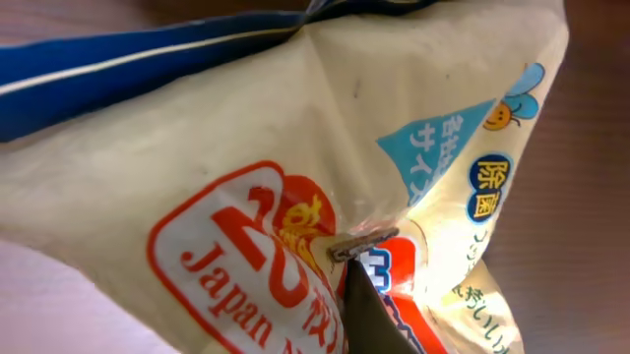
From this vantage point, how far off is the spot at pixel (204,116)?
I'd estimate 0.068 m.
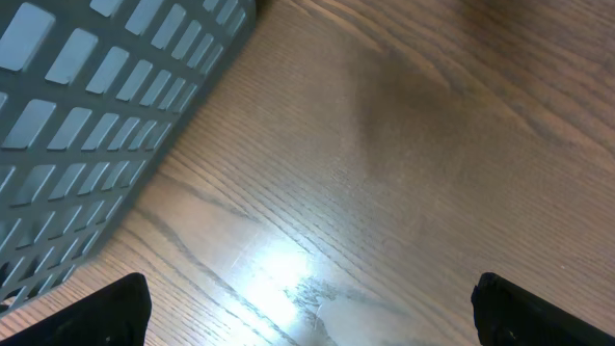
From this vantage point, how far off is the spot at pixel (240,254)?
I'd estimate 0.310 m.
